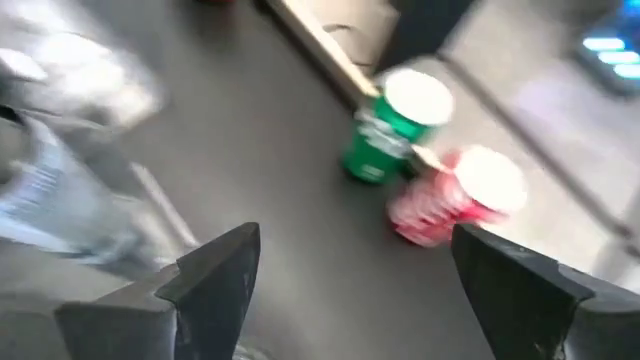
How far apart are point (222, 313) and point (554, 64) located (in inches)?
99.84

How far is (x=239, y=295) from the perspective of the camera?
0.09m

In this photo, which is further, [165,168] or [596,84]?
[596,84]

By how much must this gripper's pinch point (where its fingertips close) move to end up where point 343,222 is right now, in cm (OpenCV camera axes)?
(0.9, 2.7, 24.1)

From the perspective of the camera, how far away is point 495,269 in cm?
8.1

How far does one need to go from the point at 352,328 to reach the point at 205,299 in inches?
10.80

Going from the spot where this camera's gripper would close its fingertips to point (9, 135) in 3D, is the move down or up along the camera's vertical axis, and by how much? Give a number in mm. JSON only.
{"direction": "up", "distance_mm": 39}

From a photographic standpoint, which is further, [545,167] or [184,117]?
[545,167]

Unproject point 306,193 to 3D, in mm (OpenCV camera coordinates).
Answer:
(-21, 14, 352)

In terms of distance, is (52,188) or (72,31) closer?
(52,188)

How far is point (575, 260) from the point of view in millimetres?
1451

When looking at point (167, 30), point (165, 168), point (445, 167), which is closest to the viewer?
point (445, 167)

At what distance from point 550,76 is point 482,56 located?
504 mm

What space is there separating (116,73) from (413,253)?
380mm

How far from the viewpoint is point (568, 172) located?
5.554 feet

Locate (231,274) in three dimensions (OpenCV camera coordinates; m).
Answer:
(-0.024, 0.024, 0.083)

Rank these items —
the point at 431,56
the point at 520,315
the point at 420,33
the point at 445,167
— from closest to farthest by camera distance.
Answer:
the point at 520,315
the point at 445,167
the point at 420,33
the point at 431,56

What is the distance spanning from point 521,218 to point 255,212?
1482mm

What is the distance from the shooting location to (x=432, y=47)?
149.9 cm

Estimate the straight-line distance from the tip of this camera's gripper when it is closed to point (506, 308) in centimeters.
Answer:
4.8

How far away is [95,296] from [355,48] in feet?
5.11

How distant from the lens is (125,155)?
0.32 meters

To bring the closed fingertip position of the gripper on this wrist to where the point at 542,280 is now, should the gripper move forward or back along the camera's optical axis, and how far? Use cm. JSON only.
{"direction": "back", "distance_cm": 4.3}

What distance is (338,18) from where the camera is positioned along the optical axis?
1.65 m

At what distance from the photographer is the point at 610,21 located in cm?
196.7

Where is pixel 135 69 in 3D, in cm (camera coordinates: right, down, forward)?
(-21.1, -12.3, 35.5)

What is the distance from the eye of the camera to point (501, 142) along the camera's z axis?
158.9 cm
